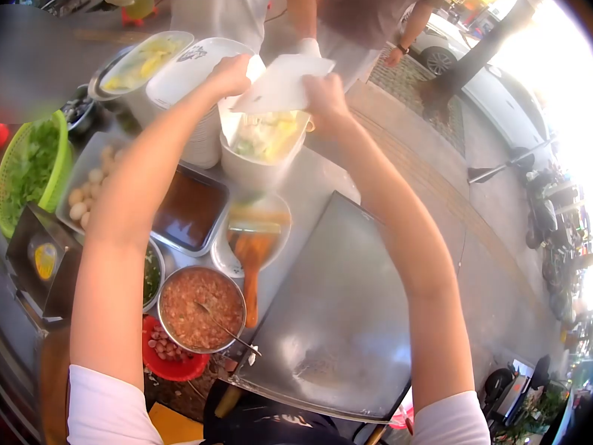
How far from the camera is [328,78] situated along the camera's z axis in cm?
27.3

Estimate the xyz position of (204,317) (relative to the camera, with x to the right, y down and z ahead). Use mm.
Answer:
(-179, 188, 401)

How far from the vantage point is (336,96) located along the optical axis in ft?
0.850

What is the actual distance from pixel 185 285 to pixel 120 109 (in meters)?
0.583

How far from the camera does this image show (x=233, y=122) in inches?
15.40

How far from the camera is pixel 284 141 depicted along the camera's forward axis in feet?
1.388

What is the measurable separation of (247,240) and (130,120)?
21.83 inches

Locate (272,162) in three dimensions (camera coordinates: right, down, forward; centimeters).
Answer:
(-4.4, -11.0, 41.3)

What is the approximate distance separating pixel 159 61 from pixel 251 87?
0.249 m

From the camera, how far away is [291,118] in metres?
0.438

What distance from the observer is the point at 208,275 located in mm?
417

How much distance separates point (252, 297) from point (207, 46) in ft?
1.862

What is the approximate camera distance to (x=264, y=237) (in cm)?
52.4

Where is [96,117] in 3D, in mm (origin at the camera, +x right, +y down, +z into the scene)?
(-646, -352, 476)

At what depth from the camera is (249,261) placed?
0.496m

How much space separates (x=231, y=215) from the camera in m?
0.511
